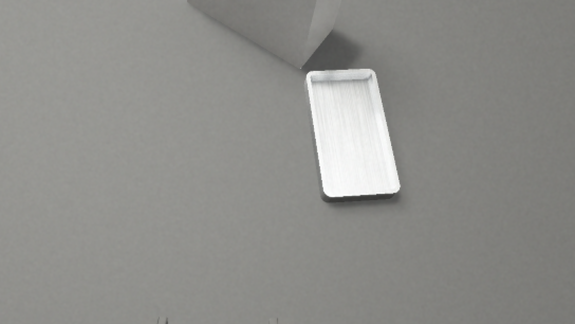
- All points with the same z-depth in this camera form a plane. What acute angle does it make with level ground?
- 26 deg.
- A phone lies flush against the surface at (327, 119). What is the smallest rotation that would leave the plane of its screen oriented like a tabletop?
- 0 deg.
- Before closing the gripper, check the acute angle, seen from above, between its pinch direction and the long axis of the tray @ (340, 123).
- 85 deg.
